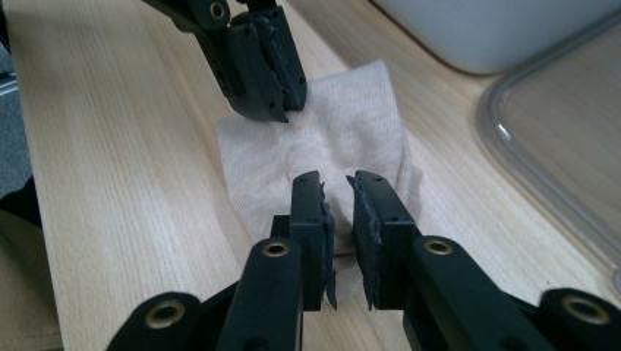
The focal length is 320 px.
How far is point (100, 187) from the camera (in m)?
0.158
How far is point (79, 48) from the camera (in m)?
0.205
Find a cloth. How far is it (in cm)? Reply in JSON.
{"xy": [328, 149], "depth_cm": 13.6}
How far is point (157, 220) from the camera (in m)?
0.149
